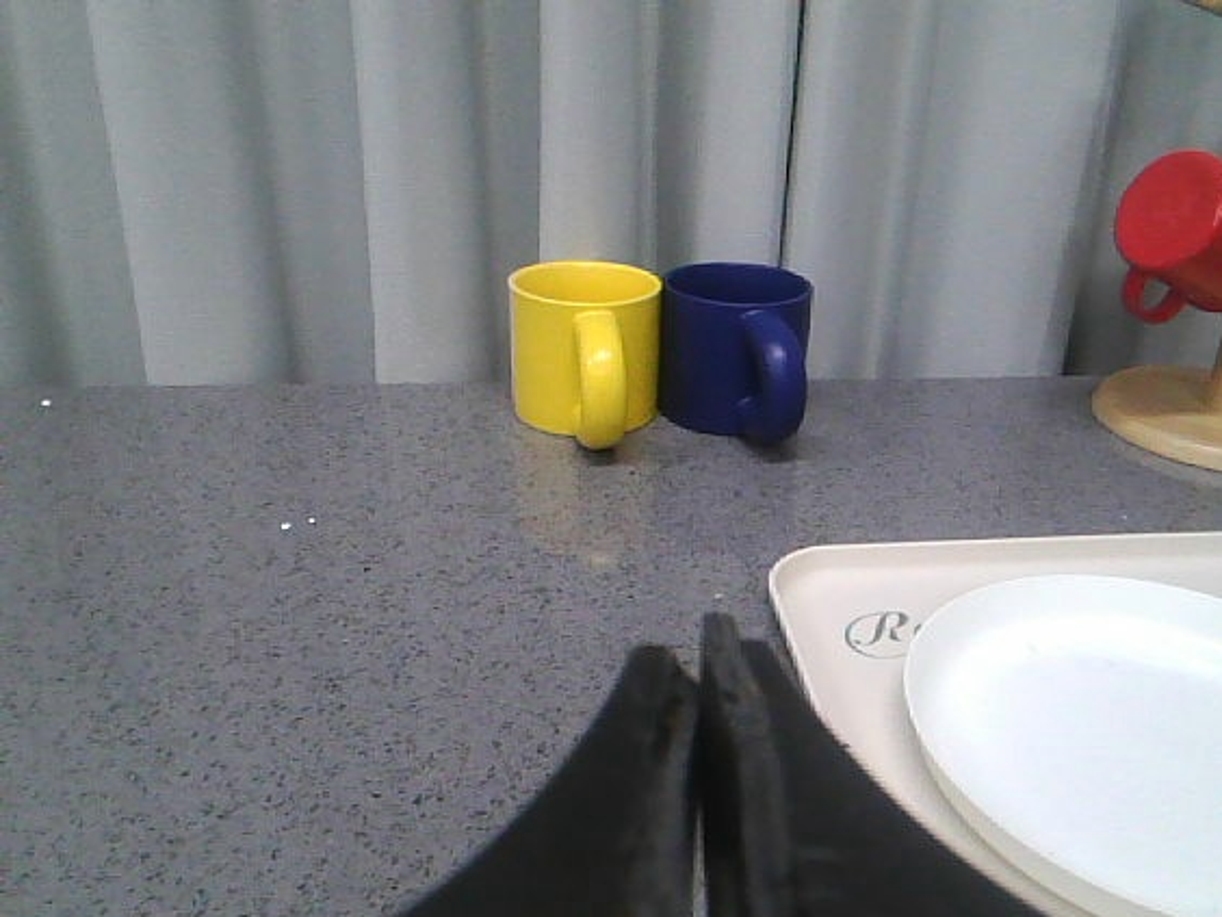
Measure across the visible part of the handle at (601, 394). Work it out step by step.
Real size ≈ 7.4 cm
Edges: (600, 310), (602, 447)
Size in the image = √((602 - 600)² + (447 - 310)²) = 137 px
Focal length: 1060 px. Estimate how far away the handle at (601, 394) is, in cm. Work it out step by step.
Depth = focal length · real size / size in the image = 1060 · 7.4 / 137 = 57.3 cm
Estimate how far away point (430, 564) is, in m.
0.484
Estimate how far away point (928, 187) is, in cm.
67.6
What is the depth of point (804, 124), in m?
0.634
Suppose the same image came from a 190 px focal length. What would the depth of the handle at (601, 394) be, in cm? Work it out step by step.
Depth = focal length · real size / size in the image = 190 · 7.4 / 137 = 10.3 cm
